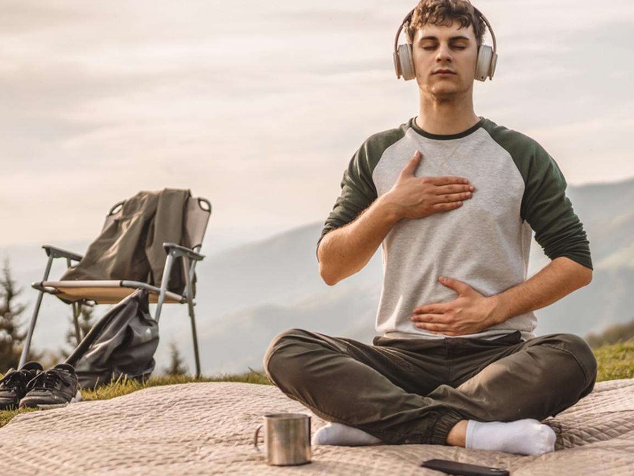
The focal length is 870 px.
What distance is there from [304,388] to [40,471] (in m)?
0.80

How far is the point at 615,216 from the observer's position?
63.5 m

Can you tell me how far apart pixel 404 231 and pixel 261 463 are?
0.95m

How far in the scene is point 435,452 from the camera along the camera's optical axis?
245 cm

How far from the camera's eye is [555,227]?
9.43ft

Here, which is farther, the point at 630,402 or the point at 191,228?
the point at 191,228

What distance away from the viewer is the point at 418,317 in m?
2.85

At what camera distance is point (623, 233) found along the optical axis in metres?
58.4

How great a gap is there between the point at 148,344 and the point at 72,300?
1.36 metres

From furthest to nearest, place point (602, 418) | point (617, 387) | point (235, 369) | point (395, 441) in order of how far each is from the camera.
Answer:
point (235, 369), point (617, 387), point (602, 418), point (395, 441)

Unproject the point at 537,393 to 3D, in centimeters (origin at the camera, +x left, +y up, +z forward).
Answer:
(-66, -46, 261)

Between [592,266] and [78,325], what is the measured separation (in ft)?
13.6

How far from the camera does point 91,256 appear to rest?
20.3ft

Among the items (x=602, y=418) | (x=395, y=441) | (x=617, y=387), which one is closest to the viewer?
(x=395, y=441)

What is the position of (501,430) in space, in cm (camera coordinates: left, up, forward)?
(-53, -55, 249)

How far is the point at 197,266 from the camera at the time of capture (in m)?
6.07

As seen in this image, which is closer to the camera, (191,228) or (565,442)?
(565,442)

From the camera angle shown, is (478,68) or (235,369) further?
(235,369)

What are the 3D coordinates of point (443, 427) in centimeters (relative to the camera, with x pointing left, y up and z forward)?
(-37, -56, 256)

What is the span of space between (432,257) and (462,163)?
350 mm

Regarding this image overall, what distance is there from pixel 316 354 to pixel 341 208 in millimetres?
613

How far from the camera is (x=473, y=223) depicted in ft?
9.35

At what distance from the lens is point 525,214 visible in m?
2.94
